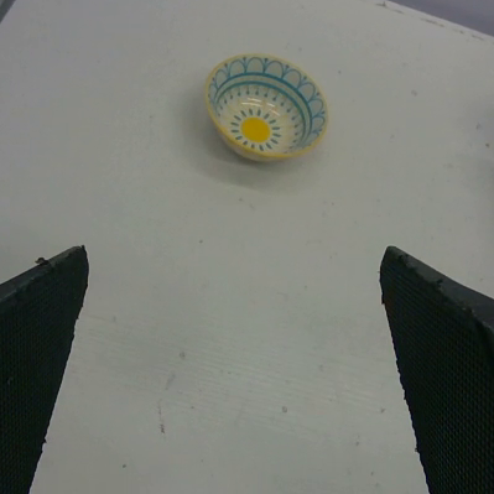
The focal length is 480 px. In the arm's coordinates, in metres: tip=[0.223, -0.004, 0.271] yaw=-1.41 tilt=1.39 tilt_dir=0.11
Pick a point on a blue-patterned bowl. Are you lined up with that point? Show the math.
Blue-patterned bowl: at (268, 109)
Where the gripper would land if lowered straight down: (164, 404)
Error right in the picture ≈ 0.082 m
Error up in the picture ≈ 0.289 m
Picture right, in the arm's axes = (cos(yaw), sin(yaw)) = (cos(-1.41), sin(-1.41)) = (0.160, -0.987)
Picture up, in the arm's axes = (-sin(yaw), cos(yaw)) = (0.987, 0.160)
Move = error right × picture right + error up × picture up = 0.082 × (0.160, -0.987) + 0.289 × (0.987, 0.160) = (0.298, -0.035) m
New position = tip + move = (0.223, -0.004) + (0.298, -0.035) = (0.521, -0.039) m
Distance to move = √(0.298² + (-0.035)²) = 0.300 m
Lined up (within 0.02 m)? 0.300 ≥ 0.02, so no
